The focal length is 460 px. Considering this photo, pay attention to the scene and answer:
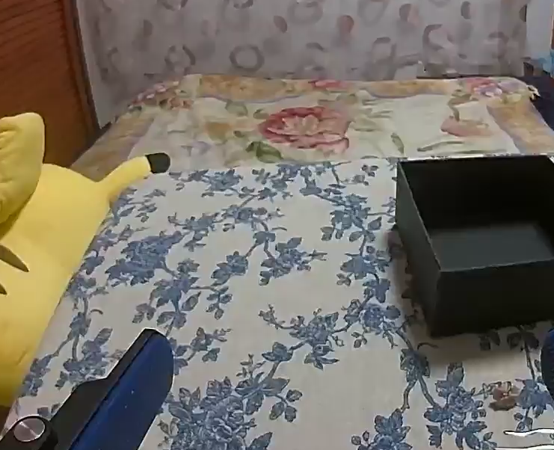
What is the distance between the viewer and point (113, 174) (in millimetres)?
733

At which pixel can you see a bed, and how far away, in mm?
[345, 123], 1244 mm

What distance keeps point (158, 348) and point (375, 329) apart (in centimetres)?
20.4

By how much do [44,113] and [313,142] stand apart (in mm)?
721

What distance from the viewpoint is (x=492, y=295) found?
245 millimetres

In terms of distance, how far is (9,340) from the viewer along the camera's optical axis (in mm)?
453

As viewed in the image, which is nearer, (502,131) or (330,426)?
(330,426)

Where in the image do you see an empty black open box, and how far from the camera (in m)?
(509, 243), 0.327 m

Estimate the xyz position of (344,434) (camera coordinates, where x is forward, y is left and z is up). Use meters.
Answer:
(0.225, -0.032, -0.112)

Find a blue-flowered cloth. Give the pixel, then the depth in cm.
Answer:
(285, 329), 29.2 cm

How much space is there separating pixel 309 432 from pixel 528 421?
0.395 feet

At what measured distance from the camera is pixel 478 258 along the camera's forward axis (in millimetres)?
320

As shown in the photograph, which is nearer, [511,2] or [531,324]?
[531,324]

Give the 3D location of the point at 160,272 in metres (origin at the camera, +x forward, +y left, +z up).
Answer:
(0.352, 0.092, -0.037)

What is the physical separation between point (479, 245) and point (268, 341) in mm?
178

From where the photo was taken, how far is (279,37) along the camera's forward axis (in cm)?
208.1

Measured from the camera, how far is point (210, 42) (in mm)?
2099

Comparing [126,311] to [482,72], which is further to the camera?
[482,72]

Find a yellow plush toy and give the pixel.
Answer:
(8,262)

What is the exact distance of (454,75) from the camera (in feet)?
6.957

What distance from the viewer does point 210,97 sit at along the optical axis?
4.624 ft
